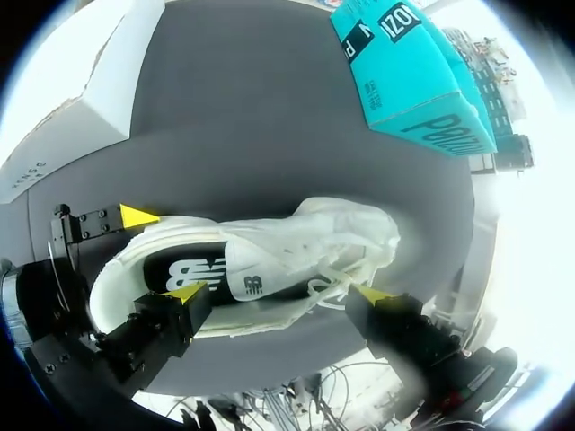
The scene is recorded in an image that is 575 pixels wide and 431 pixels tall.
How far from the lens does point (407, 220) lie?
0.27 meters

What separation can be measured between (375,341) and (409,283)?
12.34 inches

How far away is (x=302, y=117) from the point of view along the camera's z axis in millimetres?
206

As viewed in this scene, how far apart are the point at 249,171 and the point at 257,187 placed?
0.75 inches

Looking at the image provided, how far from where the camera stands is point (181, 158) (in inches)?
6.63

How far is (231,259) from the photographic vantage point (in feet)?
0.36

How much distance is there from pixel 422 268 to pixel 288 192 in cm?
33.5

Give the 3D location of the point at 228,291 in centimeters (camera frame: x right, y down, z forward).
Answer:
(-4.6, 6.4, 15.2)

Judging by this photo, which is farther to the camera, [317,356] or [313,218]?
[317,356]

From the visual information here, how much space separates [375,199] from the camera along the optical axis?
24.6 cm

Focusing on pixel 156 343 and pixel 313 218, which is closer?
pixel 156 343

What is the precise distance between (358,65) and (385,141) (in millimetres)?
132

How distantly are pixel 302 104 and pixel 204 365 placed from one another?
1.210ft

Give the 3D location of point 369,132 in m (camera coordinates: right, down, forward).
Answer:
(0.131, -0.126, 0.238)

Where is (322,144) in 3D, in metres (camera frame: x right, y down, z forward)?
(0.050, -0.090, 0.215)

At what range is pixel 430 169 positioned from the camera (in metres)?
0.30

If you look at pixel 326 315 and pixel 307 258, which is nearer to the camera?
pixel 307 258

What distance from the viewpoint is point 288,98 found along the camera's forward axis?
0.652 feet

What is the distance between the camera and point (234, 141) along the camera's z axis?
18.4 centimetres

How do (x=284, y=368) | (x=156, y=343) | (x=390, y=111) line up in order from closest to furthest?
(x=156, y=343) → (x=390, y=111) → (x=284, y=368)

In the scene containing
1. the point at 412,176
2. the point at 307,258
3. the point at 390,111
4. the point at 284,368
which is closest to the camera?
the point at 307,258

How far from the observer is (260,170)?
0.20 m

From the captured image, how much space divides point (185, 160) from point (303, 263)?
0.495ft
